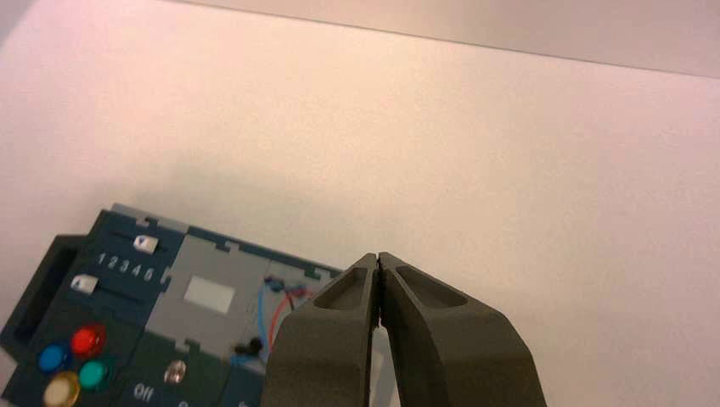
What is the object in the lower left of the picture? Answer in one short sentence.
It is a dark panel with coloured buttons, sliders and wires on it.
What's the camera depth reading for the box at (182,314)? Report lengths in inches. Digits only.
13.6
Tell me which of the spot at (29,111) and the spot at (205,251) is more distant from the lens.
spot at (29,111)
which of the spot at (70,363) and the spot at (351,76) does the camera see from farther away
spot at (351,76)
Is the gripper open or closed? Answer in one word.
Closed
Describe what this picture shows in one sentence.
A dark gripper is seen over a plain pale surface, with a board of coloured buttons, sliders and red and blue wires partly in view beside it.
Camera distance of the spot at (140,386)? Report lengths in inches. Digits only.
12.8
